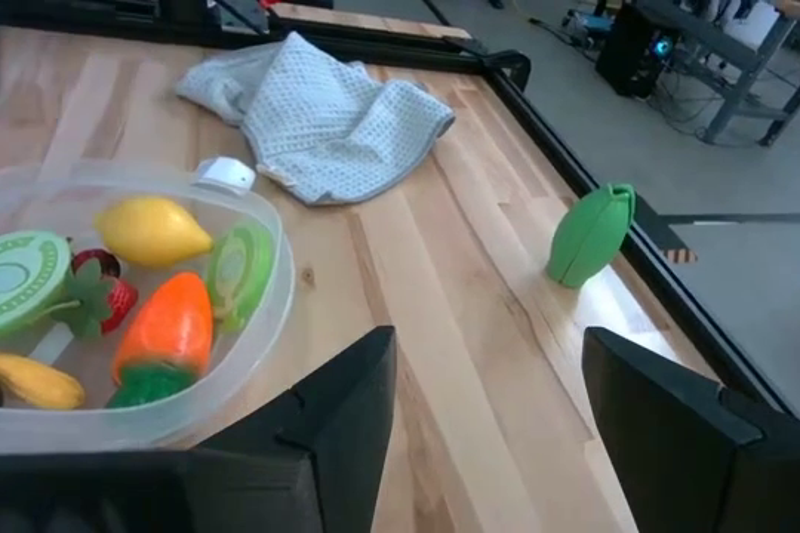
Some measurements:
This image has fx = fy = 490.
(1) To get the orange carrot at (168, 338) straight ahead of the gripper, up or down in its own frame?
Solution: down
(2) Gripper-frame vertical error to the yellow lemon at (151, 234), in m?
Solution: 0.026 m down
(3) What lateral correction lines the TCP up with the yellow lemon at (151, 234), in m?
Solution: 0.188 m to the left
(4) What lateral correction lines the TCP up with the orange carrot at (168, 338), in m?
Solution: 0.146 m to the left
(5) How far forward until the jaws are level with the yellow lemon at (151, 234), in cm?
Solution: approximately 17.0 cm
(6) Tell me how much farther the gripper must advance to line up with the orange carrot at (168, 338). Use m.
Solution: approximately 0.103 m
